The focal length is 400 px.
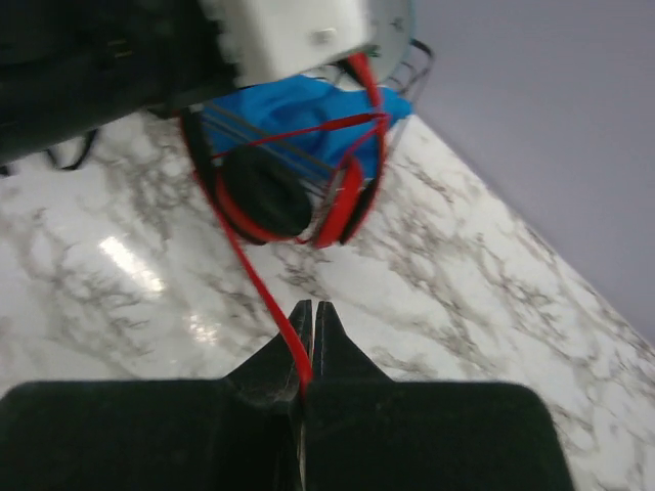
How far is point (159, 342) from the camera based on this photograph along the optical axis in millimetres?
427

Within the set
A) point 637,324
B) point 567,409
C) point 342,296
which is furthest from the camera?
point 637,324

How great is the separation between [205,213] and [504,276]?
426mm

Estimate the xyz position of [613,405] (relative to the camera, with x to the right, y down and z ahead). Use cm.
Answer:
(40.7, 22.7, 57.0)

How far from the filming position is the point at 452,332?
0.532 metres

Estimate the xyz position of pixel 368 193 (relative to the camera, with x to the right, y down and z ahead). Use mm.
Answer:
(32, -44, 332)

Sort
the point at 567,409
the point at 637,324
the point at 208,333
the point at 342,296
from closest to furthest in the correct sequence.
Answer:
1. the point at 208,333
2. the point at 342,296
3. the point at 567,409
4. the point at 637,324

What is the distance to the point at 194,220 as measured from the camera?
48.0cm

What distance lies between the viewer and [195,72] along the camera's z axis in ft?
0.661

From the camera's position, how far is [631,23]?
394 millimetres

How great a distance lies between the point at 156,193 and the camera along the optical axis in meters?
0.476

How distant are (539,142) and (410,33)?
0.744 ft

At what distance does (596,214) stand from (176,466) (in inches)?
25.41

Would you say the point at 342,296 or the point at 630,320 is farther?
the point at 630,320

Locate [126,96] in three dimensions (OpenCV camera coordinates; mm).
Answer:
(-93, -69, 181)

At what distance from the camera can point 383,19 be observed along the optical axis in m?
0.489

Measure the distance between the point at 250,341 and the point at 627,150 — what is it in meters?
0.496

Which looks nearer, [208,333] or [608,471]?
[208,333]

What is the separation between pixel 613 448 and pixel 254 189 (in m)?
0.601

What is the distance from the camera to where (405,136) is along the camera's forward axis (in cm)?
61.6

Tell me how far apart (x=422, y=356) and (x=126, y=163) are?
0.434m

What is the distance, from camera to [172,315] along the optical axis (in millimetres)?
439

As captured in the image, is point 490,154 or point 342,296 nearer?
point 342,296
